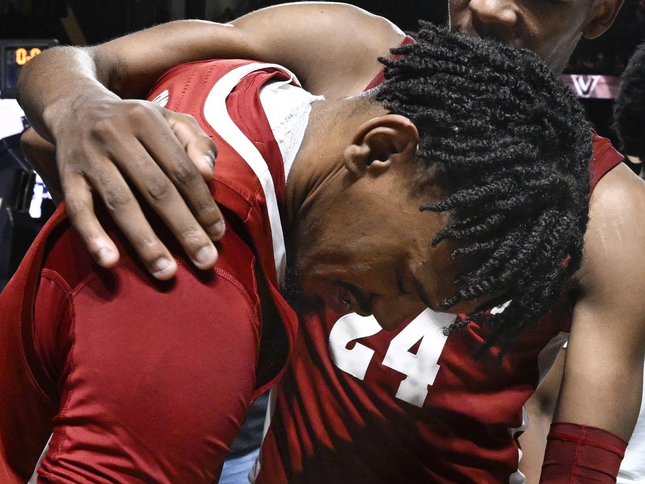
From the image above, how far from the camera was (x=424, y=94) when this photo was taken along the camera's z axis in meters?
1.11

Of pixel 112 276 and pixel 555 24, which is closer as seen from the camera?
pixel 112 276

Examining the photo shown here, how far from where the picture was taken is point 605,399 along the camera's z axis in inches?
51.7

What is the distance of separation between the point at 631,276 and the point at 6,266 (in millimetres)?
4915

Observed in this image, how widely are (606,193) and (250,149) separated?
57 centimetres

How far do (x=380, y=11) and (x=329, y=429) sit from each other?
21.3 meters

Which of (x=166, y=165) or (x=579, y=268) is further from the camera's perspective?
(x=579, y=268)

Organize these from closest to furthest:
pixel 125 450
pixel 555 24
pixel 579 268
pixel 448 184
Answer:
1. pixel 125 450
2. pixel 448 184
3. pixel 579 268
4. pixel 555 24

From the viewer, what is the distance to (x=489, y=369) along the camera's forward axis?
1375 mm

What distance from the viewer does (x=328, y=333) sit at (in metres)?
1.37

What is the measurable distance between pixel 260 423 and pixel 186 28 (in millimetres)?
2439

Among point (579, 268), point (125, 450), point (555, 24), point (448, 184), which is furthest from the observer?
point (555, 24)

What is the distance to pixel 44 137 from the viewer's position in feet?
4.20

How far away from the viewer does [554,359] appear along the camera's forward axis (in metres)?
1.74

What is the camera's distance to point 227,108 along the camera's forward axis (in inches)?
43.9

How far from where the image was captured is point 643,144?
2836mm

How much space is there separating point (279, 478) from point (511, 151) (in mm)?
617

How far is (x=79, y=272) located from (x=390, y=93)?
0.36 m

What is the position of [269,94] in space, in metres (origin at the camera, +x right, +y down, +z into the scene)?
(-0.05, -0.15, 1.15)

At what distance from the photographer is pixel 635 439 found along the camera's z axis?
2310 mm

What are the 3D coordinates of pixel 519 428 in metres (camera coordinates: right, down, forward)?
(0.27, 0.25, 1.50)

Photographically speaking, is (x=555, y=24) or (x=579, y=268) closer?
(x=579, y=268)

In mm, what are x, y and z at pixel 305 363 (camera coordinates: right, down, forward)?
(-21, 153, 1424)
